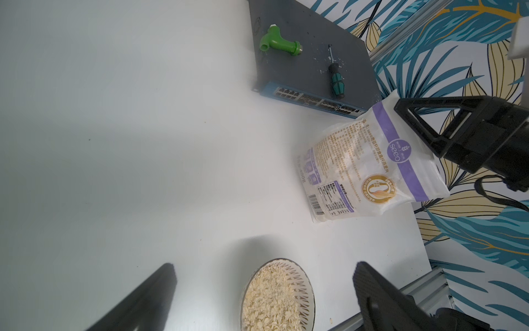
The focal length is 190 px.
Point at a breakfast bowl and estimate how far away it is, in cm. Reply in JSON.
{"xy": [279, 298], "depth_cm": 25.7}
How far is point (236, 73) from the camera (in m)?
0.39
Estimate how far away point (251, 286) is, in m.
0.25
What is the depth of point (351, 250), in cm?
41.0
